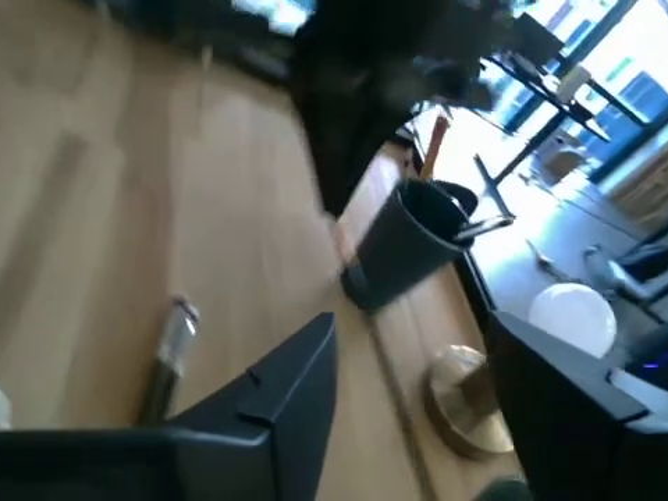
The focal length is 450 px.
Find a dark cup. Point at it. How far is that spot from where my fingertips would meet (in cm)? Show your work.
Where the fingertips would meet: pixel (422, 327), depth ≈ 10.9 cm
Dark cup: pixel (407, 245), depth ≈ 34.9 cm
Forward = object depth − fingertip depth = 34.9 − 10.9 = 24.0 cm
Right of the fingertips ≈ 1.2 cm
Down from the fingertips ≈ -2.2 cm
Total distance = √(forward² + right² + down²) = √(24.0² + 1.2² + (-2.2)²) = 24.1 cm
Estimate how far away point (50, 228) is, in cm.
28.3
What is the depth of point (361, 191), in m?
0.538
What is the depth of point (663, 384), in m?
2.424
